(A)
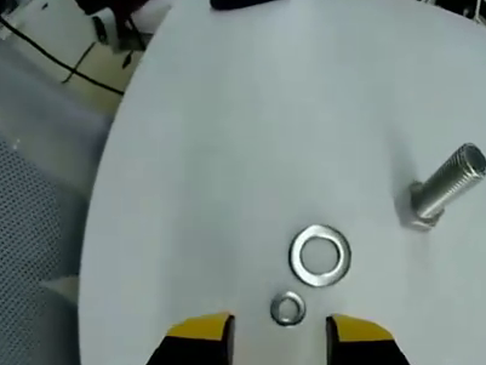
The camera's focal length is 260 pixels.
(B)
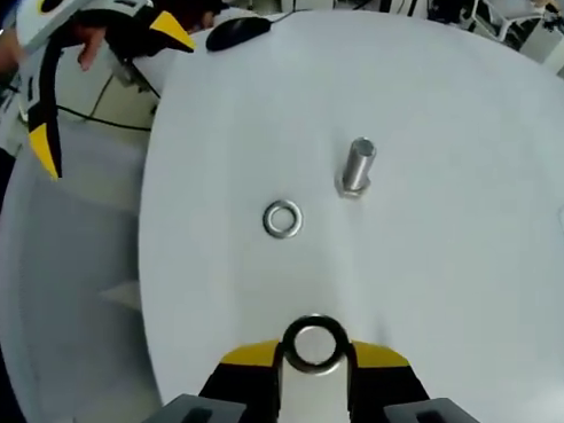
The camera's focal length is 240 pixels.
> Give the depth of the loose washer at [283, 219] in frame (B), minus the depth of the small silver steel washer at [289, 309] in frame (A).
0.091 m.
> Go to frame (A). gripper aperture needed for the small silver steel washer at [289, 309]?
Approximately 0.019 m.
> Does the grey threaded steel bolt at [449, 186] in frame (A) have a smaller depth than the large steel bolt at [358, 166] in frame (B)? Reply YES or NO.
YES.
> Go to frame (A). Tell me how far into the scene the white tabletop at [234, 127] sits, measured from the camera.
Approximately 0.173 m.
